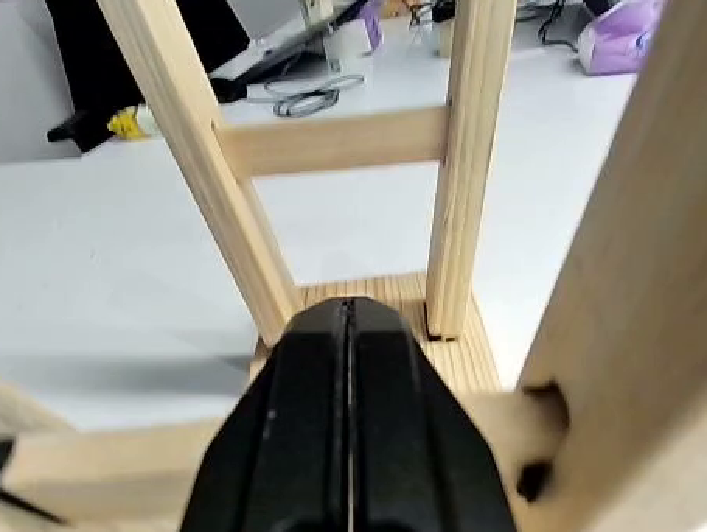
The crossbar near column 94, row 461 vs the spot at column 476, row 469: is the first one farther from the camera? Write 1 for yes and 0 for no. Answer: 1
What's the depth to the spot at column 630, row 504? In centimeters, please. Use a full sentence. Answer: The spot at column 630, row 504 is at a depth of 7.5 cm.
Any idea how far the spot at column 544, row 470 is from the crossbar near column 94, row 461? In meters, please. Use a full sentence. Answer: From the spot at column 544, row 470 to the crossbar near column 94, row 461 it is 0.091 m.
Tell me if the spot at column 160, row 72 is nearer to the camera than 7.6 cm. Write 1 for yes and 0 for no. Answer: 0
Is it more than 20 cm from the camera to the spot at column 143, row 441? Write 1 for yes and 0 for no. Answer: 0
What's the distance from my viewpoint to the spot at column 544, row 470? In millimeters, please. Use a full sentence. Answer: From the lens, the spot at column 544, row 470 is about 94 mm away.
